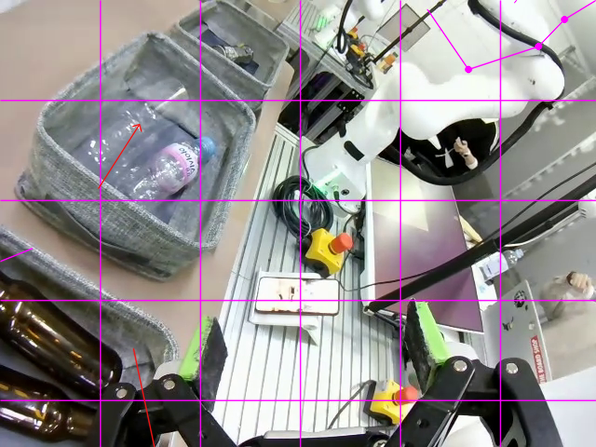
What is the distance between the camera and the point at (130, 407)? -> 81 mm
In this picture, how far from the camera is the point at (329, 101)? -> 2169 mm
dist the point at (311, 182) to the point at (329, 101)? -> 1514 mm
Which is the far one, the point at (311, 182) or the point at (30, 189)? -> the point at (311, 182)
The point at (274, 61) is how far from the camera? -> 757 mm
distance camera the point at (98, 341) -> 249 mm
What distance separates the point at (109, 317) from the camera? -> 283 mm
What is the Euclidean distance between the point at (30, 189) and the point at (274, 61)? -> 648 mm
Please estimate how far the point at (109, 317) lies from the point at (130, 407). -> 244 mm
